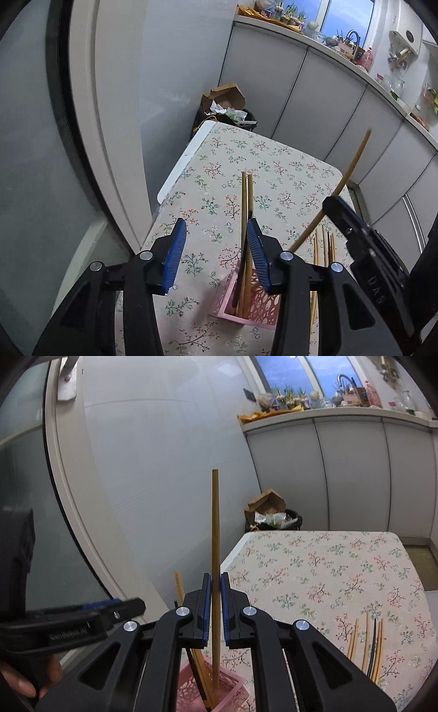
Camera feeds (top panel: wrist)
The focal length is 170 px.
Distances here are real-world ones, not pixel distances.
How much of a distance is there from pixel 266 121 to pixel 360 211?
0.950 m

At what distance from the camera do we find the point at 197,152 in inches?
18.40

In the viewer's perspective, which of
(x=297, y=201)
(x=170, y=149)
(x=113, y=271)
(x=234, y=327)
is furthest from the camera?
(x=170, y=149)

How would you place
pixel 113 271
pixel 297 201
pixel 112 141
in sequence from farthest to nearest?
1. pixel 297 201
2. pixel 112 141
3. pixel 113 271

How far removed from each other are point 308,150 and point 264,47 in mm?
681

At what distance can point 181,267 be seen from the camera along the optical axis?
259mm

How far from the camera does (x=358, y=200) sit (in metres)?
0.994

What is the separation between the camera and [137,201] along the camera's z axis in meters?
0.219

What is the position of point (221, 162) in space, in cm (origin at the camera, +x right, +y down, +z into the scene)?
(0.6, -4.2, 45.8)

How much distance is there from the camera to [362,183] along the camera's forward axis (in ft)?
3.225

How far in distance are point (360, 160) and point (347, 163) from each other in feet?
0.344

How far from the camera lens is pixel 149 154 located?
0.486 metres

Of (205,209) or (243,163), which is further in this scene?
(243,163)

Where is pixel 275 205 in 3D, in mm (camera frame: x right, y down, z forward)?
(139, 67, 406)

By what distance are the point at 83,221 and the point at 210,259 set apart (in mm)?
219

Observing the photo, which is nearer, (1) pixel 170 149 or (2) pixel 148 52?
(2) pixel 148 52

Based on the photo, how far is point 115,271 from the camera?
6.6 centimetres

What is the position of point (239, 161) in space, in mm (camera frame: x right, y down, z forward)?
(56, -45, 480)

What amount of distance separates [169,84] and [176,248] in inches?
18.35

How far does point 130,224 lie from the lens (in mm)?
211

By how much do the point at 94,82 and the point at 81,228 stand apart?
0.466 ft

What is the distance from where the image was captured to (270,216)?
380 mm
